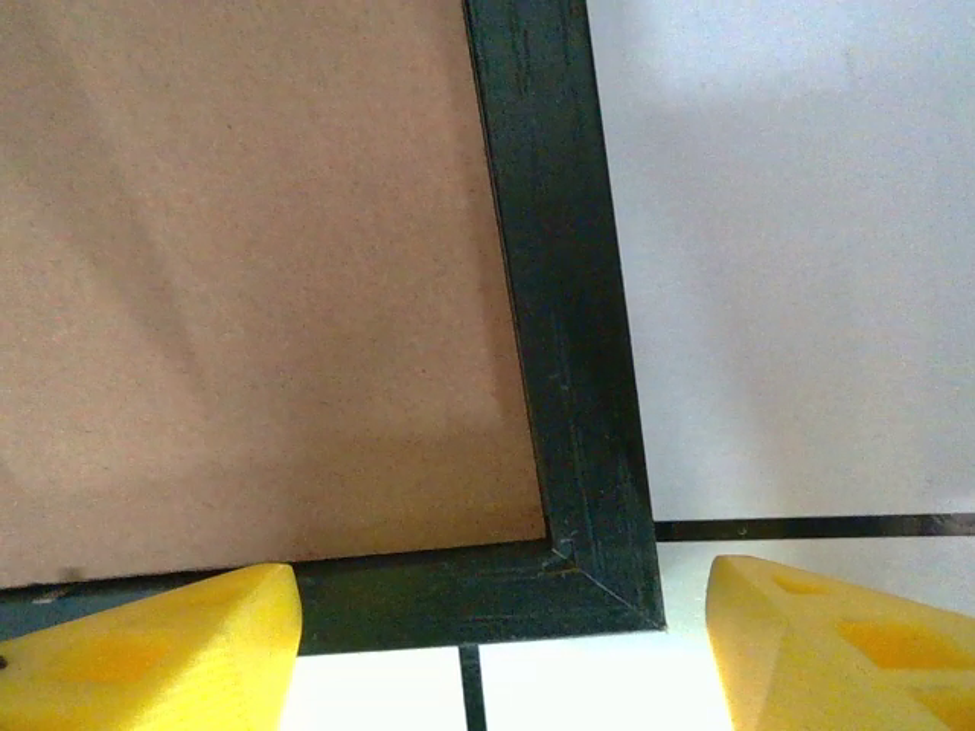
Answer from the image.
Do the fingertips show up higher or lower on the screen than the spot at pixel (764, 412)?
The fingertips are lower in the picture.

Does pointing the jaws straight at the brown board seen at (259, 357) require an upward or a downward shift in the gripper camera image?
It's up.

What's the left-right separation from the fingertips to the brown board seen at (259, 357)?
1.7 in left, approximately.

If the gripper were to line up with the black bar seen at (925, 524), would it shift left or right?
For the black bar seen at (925, 524), it's right.

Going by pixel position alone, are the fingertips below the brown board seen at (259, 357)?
Yes.

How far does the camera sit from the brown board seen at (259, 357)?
Maybe 4.2 in.

